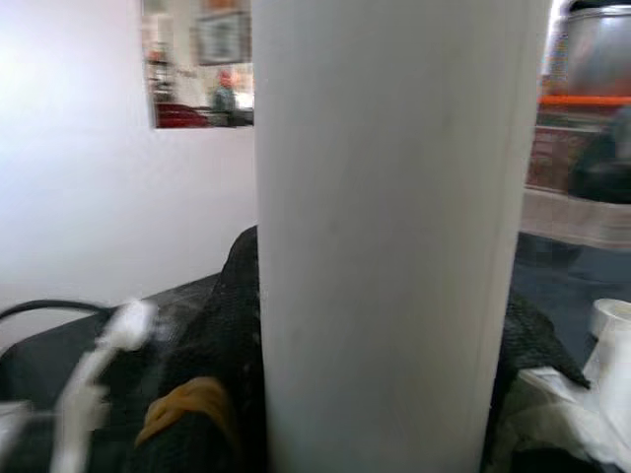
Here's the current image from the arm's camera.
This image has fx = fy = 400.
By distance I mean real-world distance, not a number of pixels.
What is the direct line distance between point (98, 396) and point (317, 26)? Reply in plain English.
Looks like 193 millimeters.
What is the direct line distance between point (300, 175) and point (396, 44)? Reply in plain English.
Looks like 22 millimeters.
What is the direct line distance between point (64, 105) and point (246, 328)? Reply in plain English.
Looks like 926 millimeters.
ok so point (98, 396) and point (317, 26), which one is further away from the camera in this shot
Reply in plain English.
The farther one is point (98, 396).
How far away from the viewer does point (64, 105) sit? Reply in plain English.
Around 790 millimeters.
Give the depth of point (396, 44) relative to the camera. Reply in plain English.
I'd estimate 52 millimeters.
